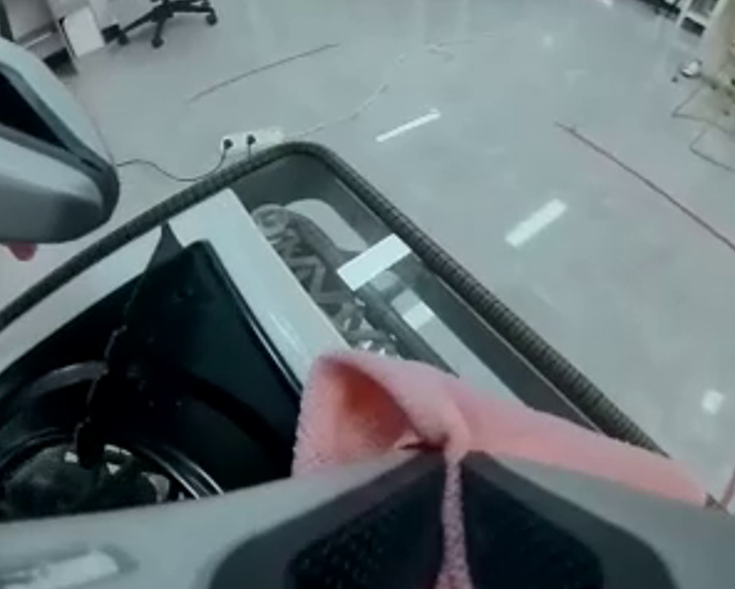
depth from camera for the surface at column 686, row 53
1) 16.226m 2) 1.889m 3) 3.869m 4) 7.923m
2)
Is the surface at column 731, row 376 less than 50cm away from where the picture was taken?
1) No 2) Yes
1)
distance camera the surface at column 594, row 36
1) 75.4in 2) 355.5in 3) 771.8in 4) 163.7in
1)
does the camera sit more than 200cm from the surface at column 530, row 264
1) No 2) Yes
1)
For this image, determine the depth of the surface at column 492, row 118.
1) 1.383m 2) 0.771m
1)
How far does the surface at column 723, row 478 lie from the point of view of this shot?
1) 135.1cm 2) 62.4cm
2)
